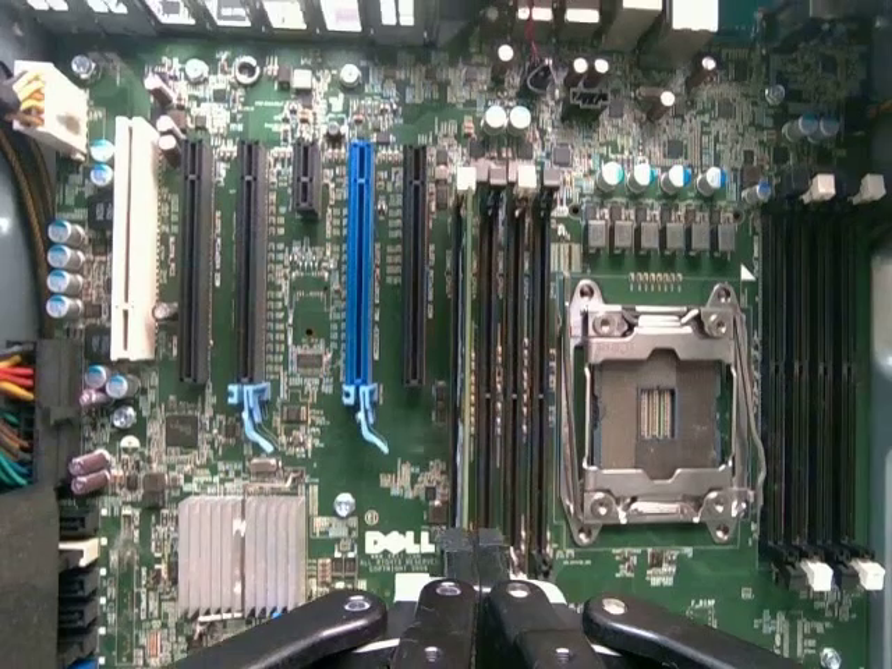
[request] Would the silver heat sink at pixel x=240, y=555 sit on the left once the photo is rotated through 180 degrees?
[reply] no
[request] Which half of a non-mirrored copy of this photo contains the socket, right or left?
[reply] right
